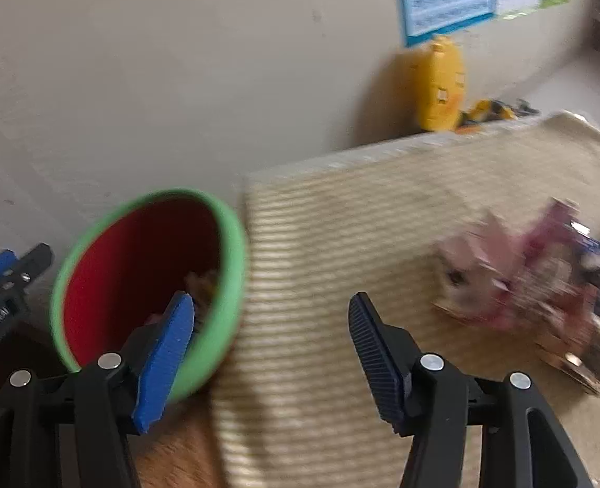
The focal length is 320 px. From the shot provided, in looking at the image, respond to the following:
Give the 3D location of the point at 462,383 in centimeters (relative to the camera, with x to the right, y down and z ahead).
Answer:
(4.2, 3.6, 7.0)

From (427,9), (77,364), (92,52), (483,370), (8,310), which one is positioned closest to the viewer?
(8,310)

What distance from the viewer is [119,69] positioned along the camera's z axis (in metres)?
0.338

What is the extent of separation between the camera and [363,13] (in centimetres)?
45.6

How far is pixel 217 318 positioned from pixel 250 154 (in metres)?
0.398

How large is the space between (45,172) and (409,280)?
1.692ft

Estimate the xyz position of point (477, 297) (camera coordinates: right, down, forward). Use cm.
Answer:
(13.4, 4.2, 21.3)

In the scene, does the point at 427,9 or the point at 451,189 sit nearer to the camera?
the point at 451,189

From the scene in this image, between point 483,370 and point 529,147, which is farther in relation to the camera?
point 529,147

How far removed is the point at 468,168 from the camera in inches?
12.24

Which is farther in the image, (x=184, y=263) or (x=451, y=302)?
(x=184, y=263)

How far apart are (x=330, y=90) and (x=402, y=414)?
0.584 metres

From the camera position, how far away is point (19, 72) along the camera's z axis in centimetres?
25.0

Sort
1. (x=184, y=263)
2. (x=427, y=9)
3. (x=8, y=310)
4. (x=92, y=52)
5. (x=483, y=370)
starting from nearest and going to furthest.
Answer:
1. (x=8, y=310)
2. (x=483, y=370)
3. (x=92, y=52)
4. (x=184, y=263)
5. (x=427, y=9)

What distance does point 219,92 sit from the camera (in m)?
0.448

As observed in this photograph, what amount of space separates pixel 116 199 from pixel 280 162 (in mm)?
320

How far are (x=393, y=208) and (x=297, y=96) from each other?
32.9 cm

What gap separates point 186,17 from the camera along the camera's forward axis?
33.4 centimetres

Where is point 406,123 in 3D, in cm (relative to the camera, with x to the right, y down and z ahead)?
(26.8, -29.2, 72.6)

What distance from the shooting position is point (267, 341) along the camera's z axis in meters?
0.254

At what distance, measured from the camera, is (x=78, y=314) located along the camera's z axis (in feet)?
1.037

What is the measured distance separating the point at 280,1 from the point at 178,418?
547 mm

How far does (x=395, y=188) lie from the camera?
0.317 metres
